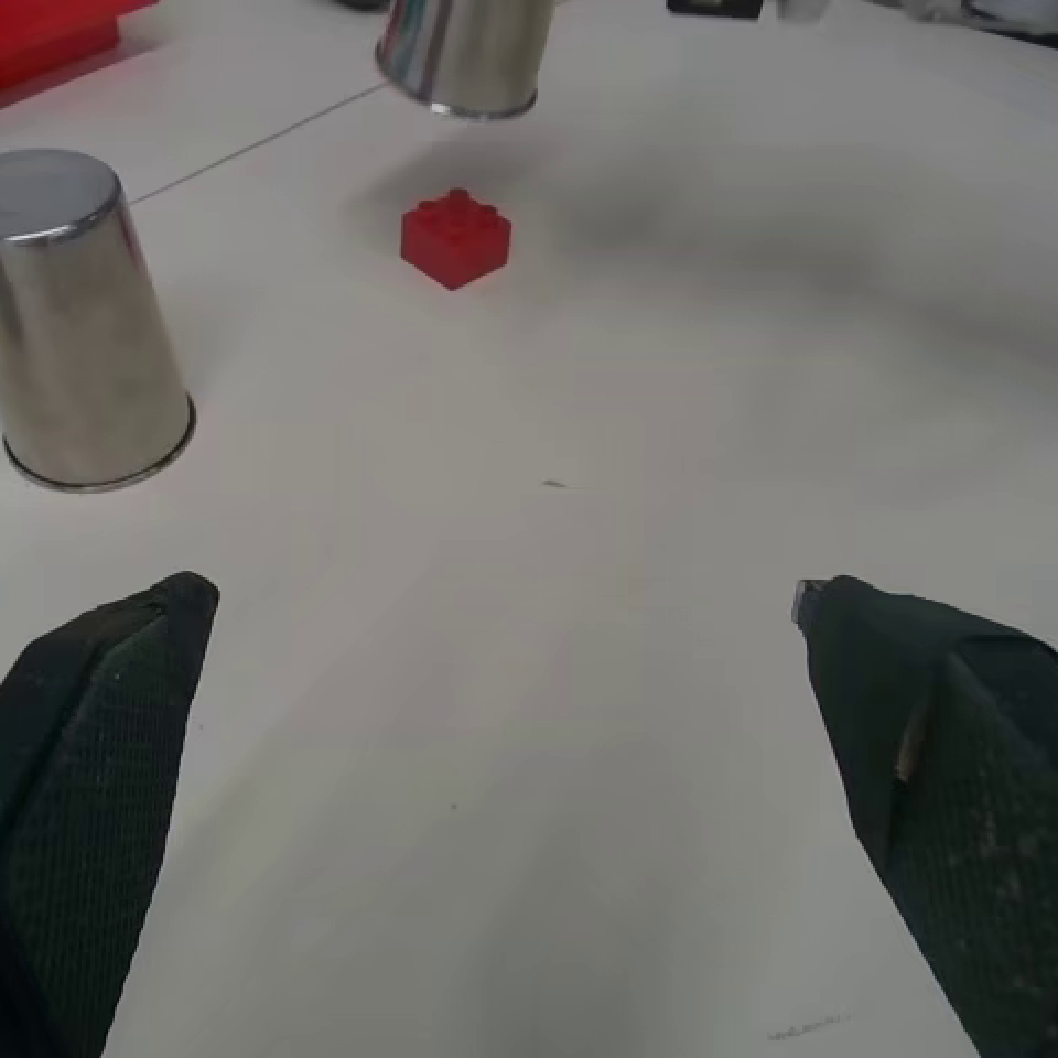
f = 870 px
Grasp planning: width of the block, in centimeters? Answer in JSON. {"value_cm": 4.2}
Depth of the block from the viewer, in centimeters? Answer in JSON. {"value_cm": 33.9}
